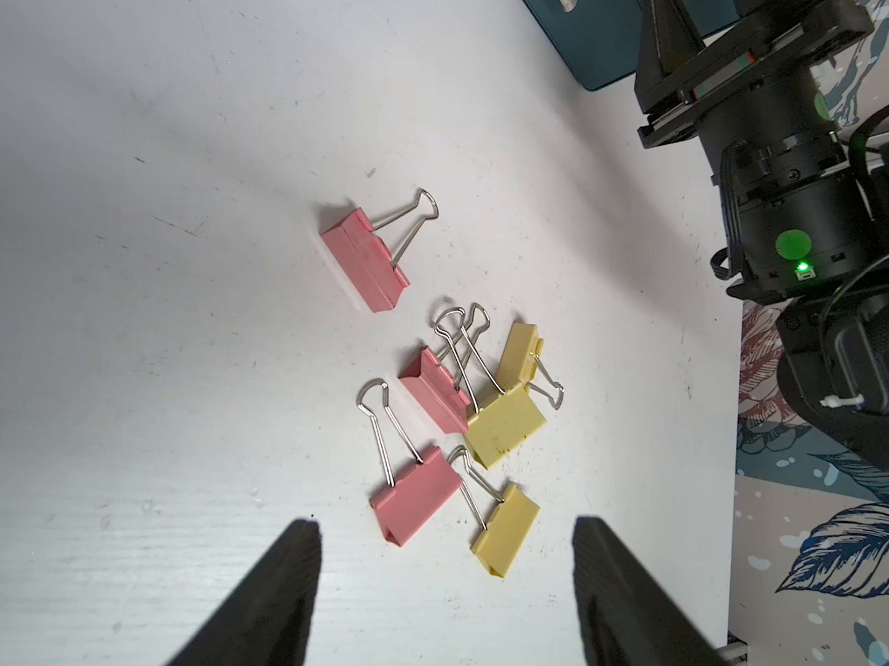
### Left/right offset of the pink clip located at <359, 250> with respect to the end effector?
48 mm left.

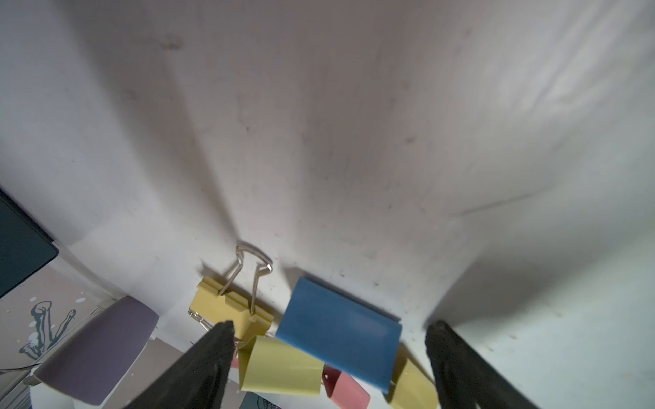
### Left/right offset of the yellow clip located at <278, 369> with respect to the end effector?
31 mm left.

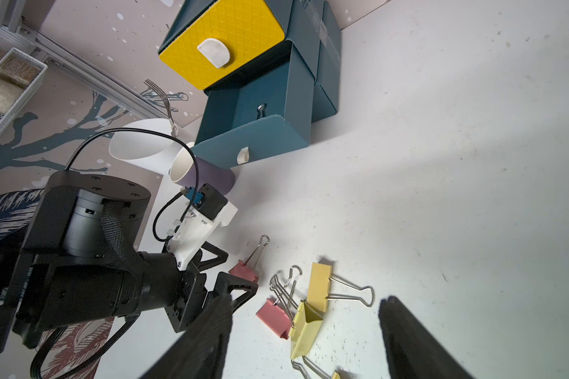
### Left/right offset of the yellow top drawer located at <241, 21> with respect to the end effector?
77 mm left.

